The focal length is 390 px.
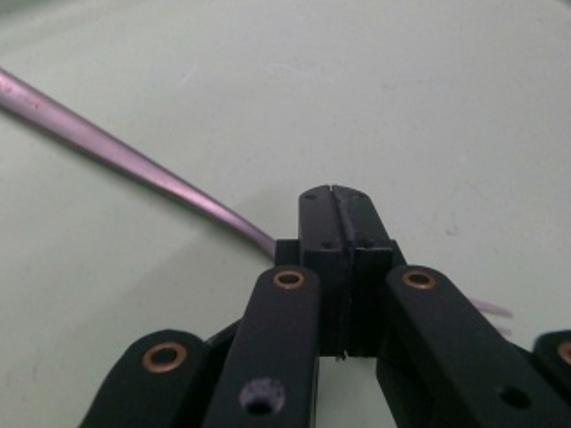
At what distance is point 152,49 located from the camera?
0.508 ft

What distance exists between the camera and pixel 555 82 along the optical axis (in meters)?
0.20

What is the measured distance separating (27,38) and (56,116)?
0.04 m

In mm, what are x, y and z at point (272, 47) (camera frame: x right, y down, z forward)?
(-6, -73, 170)

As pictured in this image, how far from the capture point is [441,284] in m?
0.07

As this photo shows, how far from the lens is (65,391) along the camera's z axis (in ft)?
0.32

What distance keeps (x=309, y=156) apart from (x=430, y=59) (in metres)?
0.09

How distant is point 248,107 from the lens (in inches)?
5.96

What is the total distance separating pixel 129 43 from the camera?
0.503 feet

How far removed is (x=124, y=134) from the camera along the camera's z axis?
0.13 meters

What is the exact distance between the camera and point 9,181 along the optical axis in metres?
0.12

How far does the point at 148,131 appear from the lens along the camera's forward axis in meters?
0.14

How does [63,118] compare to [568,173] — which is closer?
[63,118]

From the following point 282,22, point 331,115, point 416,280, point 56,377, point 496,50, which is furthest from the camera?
point 496,50

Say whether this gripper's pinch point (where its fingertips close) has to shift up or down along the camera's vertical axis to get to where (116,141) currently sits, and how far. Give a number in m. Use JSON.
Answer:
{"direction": "up", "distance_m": 0.027}

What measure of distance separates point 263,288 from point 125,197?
0.07 metres

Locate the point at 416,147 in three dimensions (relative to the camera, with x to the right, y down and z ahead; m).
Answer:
(0.055, -0.028, 0.161)

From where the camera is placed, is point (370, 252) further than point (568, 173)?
No

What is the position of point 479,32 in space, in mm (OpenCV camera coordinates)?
(106, -99, 209)

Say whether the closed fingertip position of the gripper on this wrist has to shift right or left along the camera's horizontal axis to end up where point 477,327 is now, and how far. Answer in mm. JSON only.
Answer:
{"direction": "right", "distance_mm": 19}

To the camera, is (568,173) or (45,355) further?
(568,173)

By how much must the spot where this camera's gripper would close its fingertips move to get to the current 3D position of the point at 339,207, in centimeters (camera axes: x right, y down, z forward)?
(0.2, -0.4, -1.5)

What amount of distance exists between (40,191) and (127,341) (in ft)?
0.18

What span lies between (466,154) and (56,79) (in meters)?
0.16

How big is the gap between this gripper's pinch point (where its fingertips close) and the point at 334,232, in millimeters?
26

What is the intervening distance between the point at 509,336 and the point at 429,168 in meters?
0.07

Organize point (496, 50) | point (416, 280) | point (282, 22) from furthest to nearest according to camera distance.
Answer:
point (496, 50) > point (282, 22) > point (416, 280)
